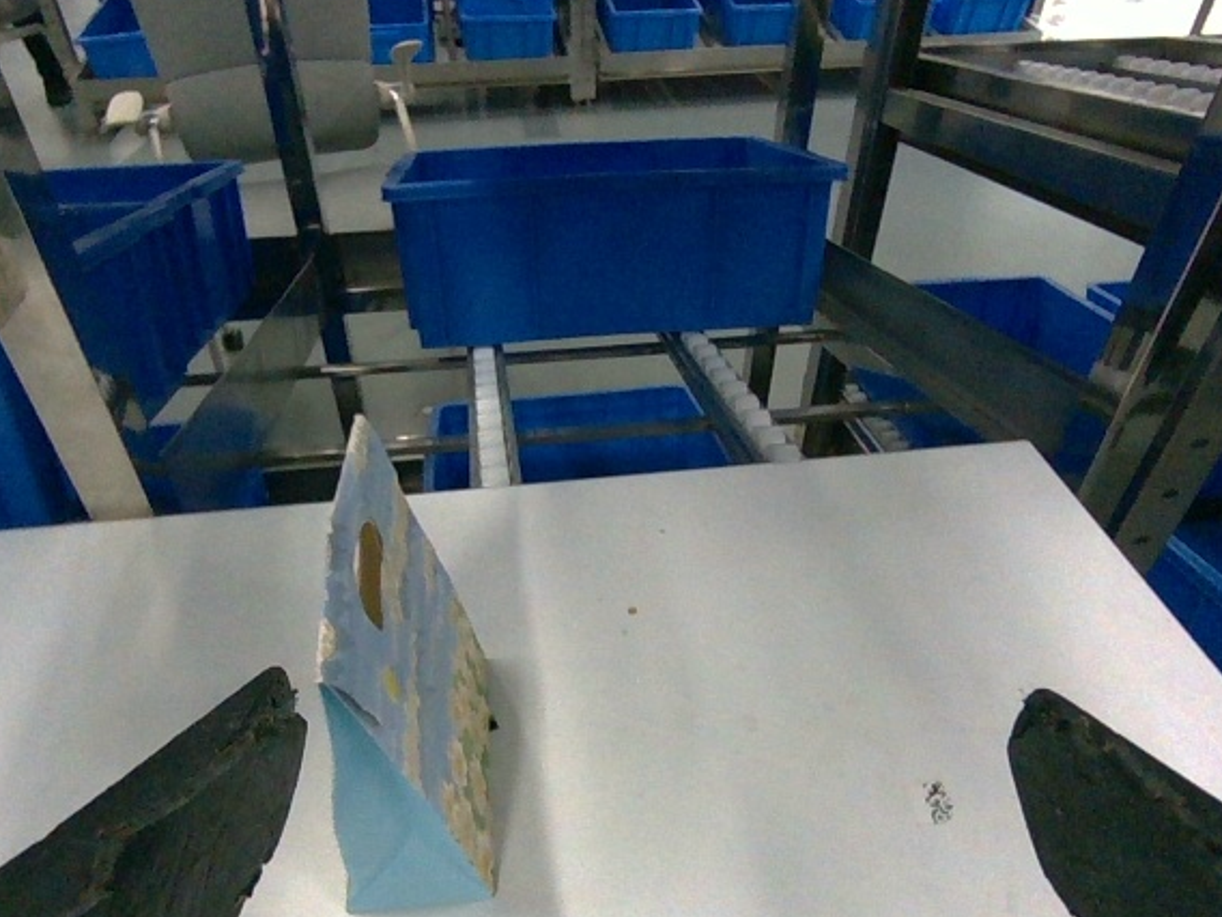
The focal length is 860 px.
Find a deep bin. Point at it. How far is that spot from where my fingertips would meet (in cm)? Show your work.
Where the fingertips would meet: at (658, 702), depth: about 10.1 cm
Deep bin: at (706, 237), depth: about 88.4 cm
Ahead = object depth - fingertip depth = 88.4 - 10.1 = 78.3 cm
Right of the fingertips: about 11.9 cm
Down from the fingertips: about -30.1 cm
Straight-line distance = sqrt(ahead^2 + right^2 + down^2) = sqrt(78.3^2 + 11.9^2 + (-30.1)^2) = 84.7 cm
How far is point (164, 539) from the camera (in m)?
0.50
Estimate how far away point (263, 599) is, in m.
0.47
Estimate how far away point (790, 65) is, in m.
1.04
